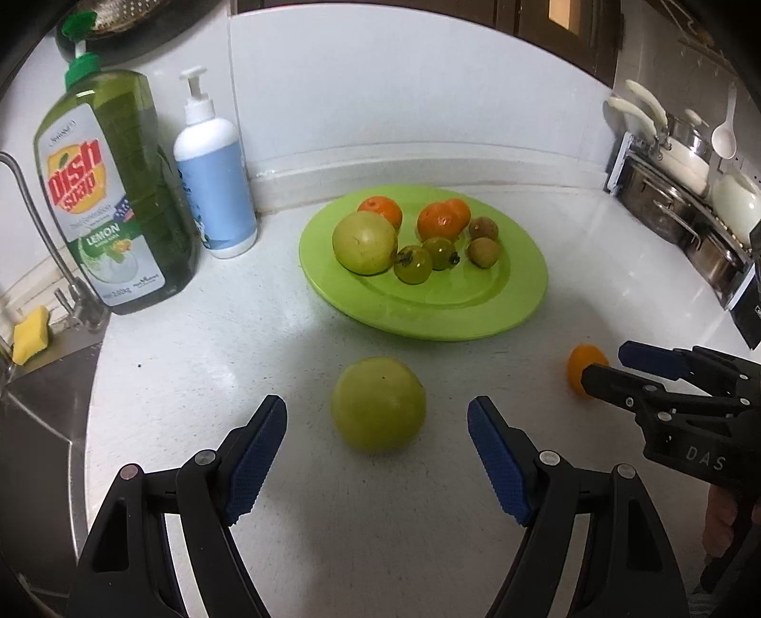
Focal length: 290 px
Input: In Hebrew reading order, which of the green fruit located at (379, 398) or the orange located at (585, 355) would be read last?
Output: the green fruit
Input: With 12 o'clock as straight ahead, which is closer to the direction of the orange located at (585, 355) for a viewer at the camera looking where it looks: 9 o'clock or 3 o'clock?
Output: 3 o'clock
